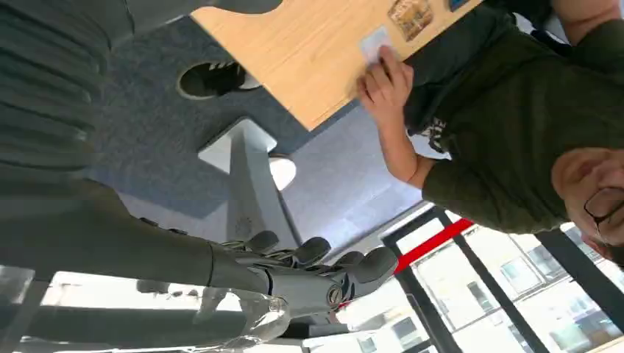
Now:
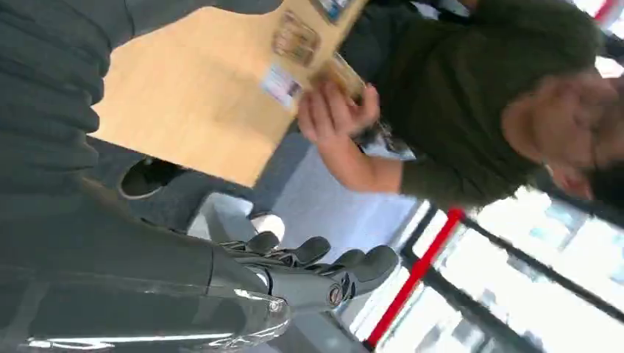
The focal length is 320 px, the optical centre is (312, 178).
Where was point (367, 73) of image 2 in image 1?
[449, 69]
